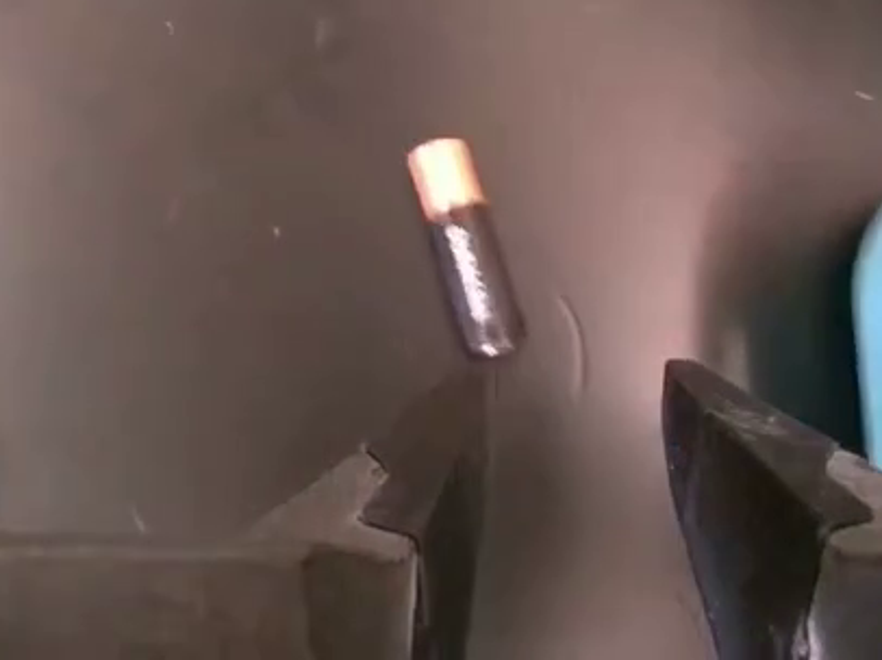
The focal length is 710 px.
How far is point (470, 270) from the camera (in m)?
0.173
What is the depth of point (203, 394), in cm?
17.0
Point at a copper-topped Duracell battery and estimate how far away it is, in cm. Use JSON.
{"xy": [479, 287], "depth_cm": 17.4}
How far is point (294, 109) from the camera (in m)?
0.185
